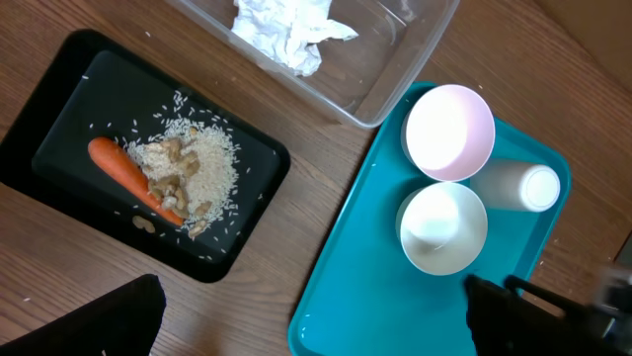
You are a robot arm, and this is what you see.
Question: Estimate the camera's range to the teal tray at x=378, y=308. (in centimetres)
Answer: 45.1 cm

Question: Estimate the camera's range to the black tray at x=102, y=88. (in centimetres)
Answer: 37.0 cm

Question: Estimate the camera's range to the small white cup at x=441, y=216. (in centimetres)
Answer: 44.1 cm

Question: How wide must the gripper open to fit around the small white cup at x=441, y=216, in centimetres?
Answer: 11.6 cm

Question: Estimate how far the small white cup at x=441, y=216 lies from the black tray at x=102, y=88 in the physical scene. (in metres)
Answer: 0.456 m

